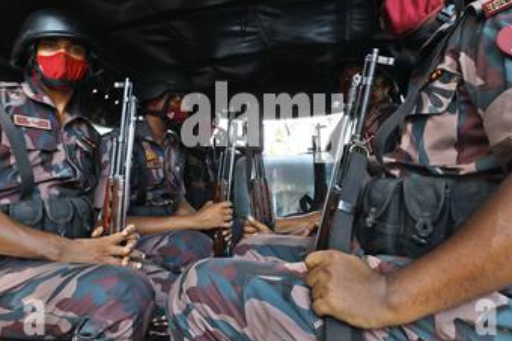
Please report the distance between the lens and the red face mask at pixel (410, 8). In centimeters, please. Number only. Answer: 100.0
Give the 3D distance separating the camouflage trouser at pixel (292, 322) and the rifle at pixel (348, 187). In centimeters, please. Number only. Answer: 27.6
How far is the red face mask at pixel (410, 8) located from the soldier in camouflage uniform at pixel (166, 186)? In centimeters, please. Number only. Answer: 132.5
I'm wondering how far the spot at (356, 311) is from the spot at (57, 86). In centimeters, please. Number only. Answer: 113.0
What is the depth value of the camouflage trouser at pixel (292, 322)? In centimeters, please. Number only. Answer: 77.1
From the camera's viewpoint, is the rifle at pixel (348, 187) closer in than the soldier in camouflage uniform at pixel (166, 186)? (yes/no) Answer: Yes.
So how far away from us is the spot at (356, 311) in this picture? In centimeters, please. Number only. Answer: 71.5
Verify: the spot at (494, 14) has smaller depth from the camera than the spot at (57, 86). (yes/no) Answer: Yes.
